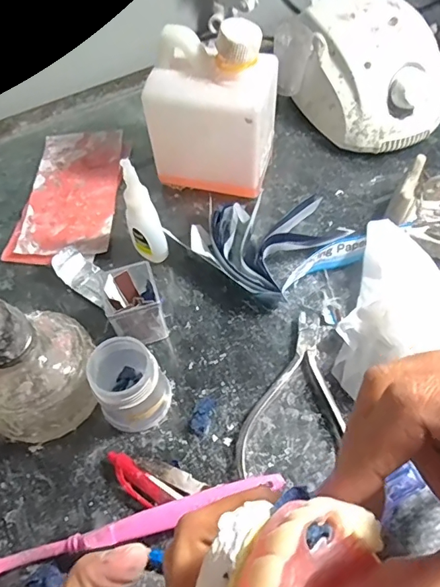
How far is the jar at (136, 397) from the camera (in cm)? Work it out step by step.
Opposite edges: (108, 339), (150, 429)
True size ≈ 6.1 cm
Size in pixels = √((150 − 108)² + (429 − 339)²) = 99 px
Focal length ≈ 460 px
Depth = focal length × true size / size in pixels = 460 × 6.1 / 99 = 28.3 cm
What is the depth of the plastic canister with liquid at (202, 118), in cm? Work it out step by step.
Opposite edges: (228, 17), (228, 195)
True size ≈ 13.7 cm
Size in pixels = 195 − 17 = 178 px
Depth = focal length × true size / size in pixels = 460 × 13.7 / 178 = 35.4 cm
